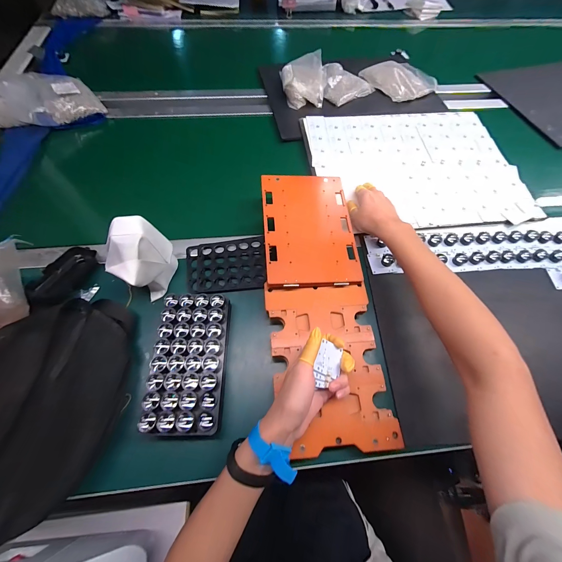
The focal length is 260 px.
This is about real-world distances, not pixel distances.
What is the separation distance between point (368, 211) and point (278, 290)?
216 millimetres

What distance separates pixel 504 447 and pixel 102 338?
1.662 ft

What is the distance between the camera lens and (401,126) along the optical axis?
2.171 feet

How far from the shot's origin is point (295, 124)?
652 millimetres

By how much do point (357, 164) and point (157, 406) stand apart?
614 mm

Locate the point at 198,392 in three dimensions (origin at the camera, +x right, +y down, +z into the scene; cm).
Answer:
(-11.1, 14.9, 34.3)

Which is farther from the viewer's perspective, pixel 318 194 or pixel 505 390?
pixel 318 194

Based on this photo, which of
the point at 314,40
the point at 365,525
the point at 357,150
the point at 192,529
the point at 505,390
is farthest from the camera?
the point at 314,40

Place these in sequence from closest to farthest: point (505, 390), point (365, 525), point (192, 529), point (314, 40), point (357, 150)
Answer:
point (505, 390), point (192, 529), point (365, 525), point (357, 150), point (314, 40)

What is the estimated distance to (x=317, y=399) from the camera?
0.33 m

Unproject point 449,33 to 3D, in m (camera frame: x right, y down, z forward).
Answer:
(0.659, -0.967, 1.001)

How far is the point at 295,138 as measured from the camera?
0.64 metres

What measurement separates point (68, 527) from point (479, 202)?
99.2 centimetres

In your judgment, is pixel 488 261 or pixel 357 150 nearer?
pixel 488 261

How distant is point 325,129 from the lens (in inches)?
25.42

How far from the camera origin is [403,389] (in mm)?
433

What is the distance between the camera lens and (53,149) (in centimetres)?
62.9

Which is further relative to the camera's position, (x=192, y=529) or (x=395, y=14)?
(x=395, y=14)

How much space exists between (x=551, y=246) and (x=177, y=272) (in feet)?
2.38

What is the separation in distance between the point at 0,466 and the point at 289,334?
0.40 meters

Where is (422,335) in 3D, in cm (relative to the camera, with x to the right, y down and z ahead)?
(24.1, 9.3, 43.6)

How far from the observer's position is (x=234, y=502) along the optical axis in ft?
0.97

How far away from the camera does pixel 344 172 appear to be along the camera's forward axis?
0.59 metres
